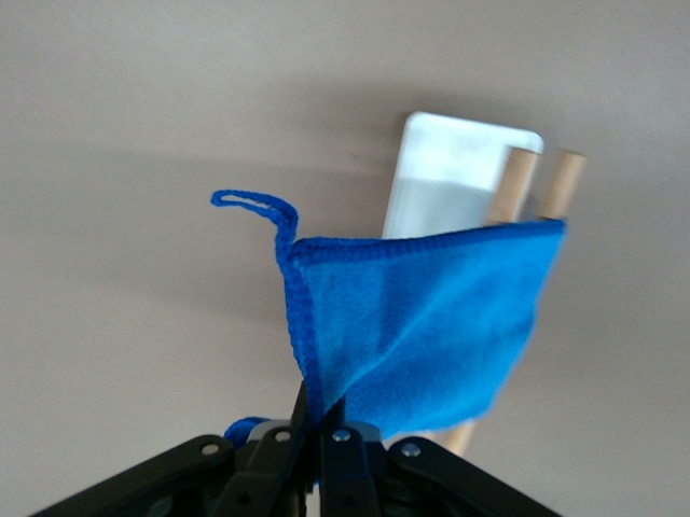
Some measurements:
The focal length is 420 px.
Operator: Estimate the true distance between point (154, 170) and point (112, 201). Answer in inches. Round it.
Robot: 2 inches
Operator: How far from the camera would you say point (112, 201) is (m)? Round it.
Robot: 0.34 meters
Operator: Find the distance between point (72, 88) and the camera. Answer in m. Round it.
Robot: 0.31 meters
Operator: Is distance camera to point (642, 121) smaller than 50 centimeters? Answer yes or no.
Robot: yes
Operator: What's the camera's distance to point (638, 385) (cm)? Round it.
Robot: 43 centimeters
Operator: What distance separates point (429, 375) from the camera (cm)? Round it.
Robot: 16 centimeters
